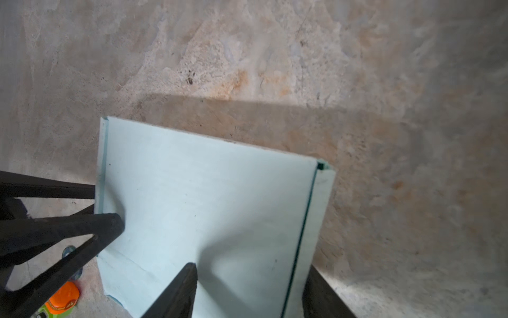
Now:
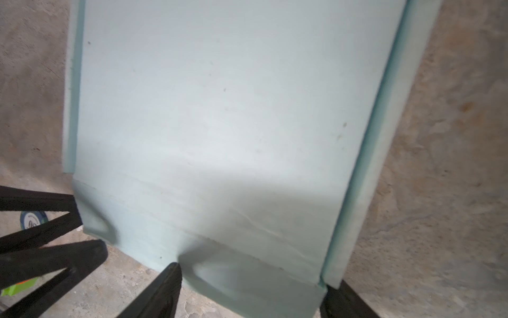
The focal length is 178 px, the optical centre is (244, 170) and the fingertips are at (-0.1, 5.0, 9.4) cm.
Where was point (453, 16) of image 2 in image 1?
[376, 111]
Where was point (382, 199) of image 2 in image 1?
[336, 260]
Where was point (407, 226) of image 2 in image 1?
[360, 285]
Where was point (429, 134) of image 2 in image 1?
[369, 206]
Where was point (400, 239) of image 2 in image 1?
[355, 297]
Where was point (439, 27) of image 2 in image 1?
[366, 120]
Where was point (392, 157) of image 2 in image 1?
[341, 225]
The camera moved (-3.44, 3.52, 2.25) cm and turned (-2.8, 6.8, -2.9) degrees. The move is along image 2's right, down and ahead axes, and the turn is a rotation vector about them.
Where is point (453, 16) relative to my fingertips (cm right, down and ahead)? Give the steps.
Match in image 1: (376, 111)
Lens distortion: small
Corrected for the turn = (376, 111) rotated by (2.8, -6.8, 2.9) degrees = (350, 112)
Disparity in x = 350 - 453 = -103 px
Pixels from centre = 350 - 244 = 106 px
Depth = (focal length * move right - pixels from centre * move ahead) / disparity = (178 * (-3.44) - 106 * 2.25) / (-103) = (-612.32 - 238.5) / (-103) = -850.82 / (-103) = 8.3 cm
Right of the camera: about 9.6 cm
Down from the camera: about -6.6 cm
Offset = (right, down, depth) - fingertips = (9.6, -6.6, 8.3) - (-0.1, 5.0, 9.4) = (9.7, -11.6, -1.1) cm
Between the fingers? no
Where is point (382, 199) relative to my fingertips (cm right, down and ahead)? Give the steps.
Match in image 1: (336, 260)
Lens distortion: small
Corrected for the turn = (336, 260) rotated by (2.8, -6.8, 2.9) degrees = (305, 249)
Disparity in x = 305 - 382 = -77 px
Pixels from centre = 305 - 244 = 61 px
Depth = (focal length * move right - pixels from centre * move ahead) / disparity = (178 * (-3.44) - 61 * 2.25) / (-77) = (-612.32 - 137.25) / (-77) = -749.57 / (-77) = 9.7 cm
Right of the camera: about 7.5 cm
Down from the camera: about 1.4 cm
Offset = (right, down, depth) - fingertips = (7.5, 1.4, 9.7) - (-0.1, 5.0, 9.4) = (7.6, -3.6, 0.3) cm
Between the fingers? no
